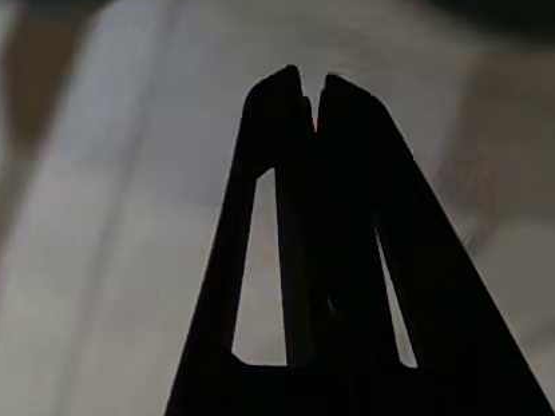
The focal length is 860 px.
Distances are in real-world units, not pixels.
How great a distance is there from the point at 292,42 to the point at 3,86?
10.2cm

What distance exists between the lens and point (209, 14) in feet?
0.906

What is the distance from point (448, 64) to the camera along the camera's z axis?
270 millimetres

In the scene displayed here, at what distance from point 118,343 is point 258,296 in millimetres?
57

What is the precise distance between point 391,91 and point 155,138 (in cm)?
8.0

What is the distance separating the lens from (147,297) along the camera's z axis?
30.4 cm

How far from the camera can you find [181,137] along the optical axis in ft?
0.946

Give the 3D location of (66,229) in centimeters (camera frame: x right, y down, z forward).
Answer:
(-7.5, 0.7, 30.2)

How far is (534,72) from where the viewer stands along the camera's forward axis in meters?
0.268

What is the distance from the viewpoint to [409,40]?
26.9 cm

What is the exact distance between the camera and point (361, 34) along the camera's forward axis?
0.888 feet

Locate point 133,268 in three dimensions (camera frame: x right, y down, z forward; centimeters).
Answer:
(-5.1, 2.0, 30.2)

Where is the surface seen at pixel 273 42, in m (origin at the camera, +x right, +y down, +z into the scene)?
(-0.001, -0.054, 0.276)

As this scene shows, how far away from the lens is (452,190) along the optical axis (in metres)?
0.281

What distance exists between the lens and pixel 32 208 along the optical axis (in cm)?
30.2

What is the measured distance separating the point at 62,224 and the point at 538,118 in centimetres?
16.4

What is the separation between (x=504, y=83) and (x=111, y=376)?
0.558 feet

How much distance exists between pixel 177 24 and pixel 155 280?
0.089 meters
